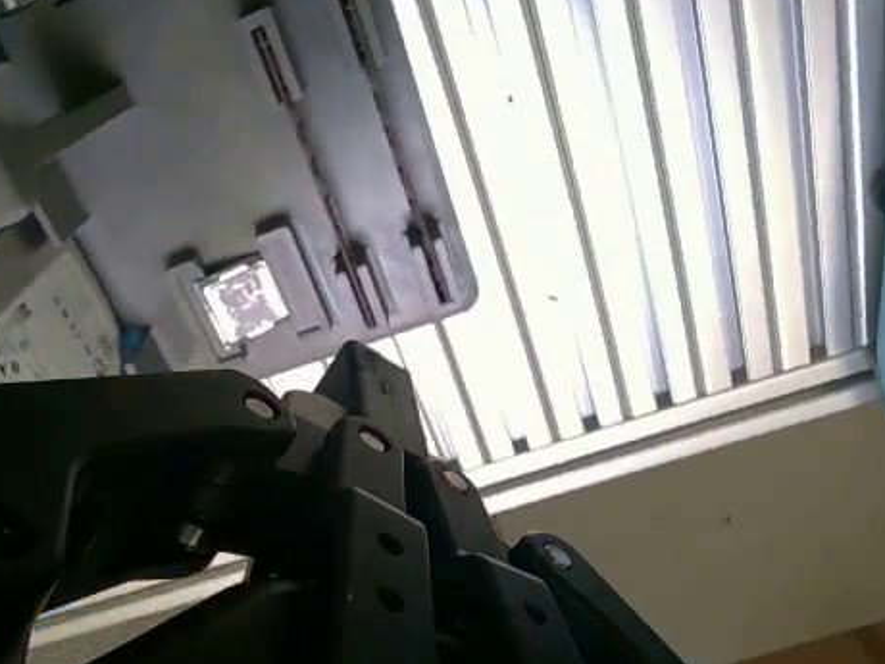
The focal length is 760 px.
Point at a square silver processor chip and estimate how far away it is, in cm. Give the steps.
Position in the image: (241, 295)
Endpoints: (210, 316), (277, 287)
Size in the image = √((277 − 210)² + (316 − 287)²) = 73 px
True size ≈ 3.5 cm
Distance from the camera = focal length × true size / size in the image = 760 × 3.5 / 73 = 36.4 cm
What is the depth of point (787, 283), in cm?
37.2
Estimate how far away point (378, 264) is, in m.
0.360
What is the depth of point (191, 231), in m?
0.356
